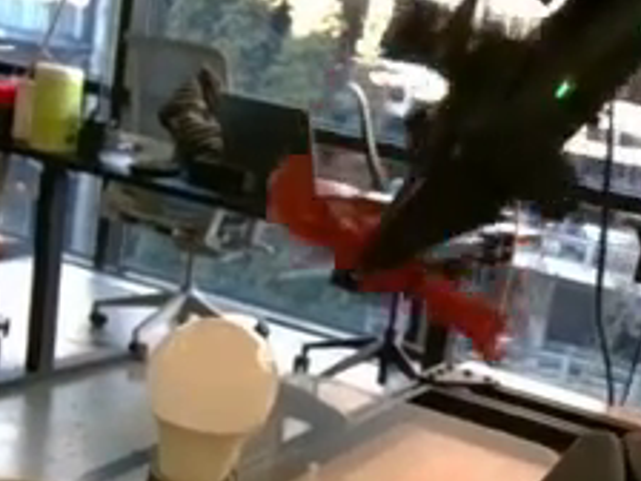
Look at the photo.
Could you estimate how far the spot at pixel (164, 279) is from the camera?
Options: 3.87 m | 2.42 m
3.87 m
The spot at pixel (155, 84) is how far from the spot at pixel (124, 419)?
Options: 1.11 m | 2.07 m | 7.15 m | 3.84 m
1.11 m
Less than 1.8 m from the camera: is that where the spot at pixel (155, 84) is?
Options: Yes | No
No
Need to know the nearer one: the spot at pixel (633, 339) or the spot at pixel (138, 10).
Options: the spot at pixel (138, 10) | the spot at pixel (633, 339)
the spot at pixel (633, 339)
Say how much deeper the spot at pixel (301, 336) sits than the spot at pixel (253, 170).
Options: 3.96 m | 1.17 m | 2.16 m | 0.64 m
1.17 m
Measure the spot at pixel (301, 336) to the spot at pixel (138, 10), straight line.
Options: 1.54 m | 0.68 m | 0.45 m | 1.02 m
1.54 m
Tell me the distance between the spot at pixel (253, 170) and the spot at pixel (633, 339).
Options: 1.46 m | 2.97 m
1.46 m
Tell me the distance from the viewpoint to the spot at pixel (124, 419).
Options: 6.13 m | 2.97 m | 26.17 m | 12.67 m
2.97 m
